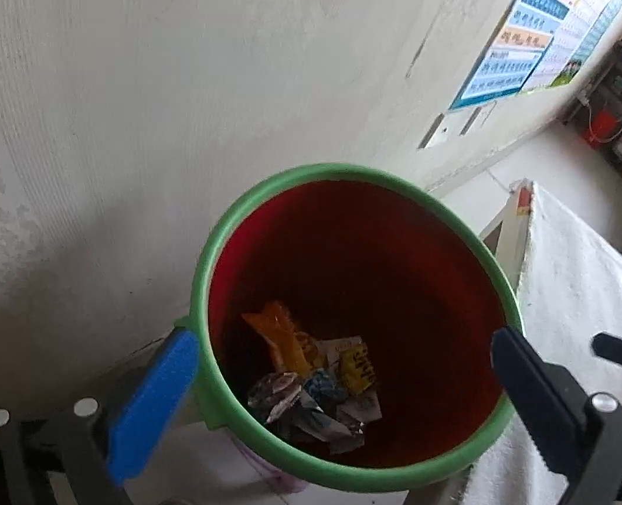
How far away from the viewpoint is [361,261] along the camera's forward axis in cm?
36.5

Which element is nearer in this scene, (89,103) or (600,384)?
(89,103)

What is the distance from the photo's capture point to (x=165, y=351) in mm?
98

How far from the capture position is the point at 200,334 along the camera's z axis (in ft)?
0.658

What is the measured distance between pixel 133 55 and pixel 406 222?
25.9 cm

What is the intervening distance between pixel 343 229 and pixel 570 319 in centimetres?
26.3

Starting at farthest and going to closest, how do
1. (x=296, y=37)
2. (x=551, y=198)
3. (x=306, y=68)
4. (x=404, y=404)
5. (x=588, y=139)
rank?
(x=588, y=139)
(x=551, y=198)
(x=404, y=404)
(x=306, y=68)
(x=296, y=37)

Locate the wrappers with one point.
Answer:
(318,387)

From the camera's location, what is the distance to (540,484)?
20.3cm

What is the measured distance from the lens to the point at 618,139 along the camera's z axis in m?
1.645

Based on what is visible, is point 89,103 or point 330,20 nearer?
point 89,103

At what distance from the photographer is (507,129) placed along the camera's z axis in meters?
0.999

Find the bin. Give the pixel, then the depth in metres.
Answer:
(350, 481), 0.163 metres

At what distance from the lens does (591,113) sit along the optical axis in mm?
1685

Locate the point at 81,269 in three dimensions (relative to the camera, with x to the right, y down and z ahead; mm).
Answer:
(-229, 21, 307)

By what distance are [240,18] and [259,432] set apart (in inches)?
10.34

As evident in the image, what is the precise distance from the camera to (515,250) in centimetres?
34.7

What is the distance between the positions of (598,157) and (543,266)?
2.181m

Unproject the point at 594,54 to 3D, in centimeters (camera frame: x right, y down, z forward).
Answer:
(128.4, -89.7, 108.3)
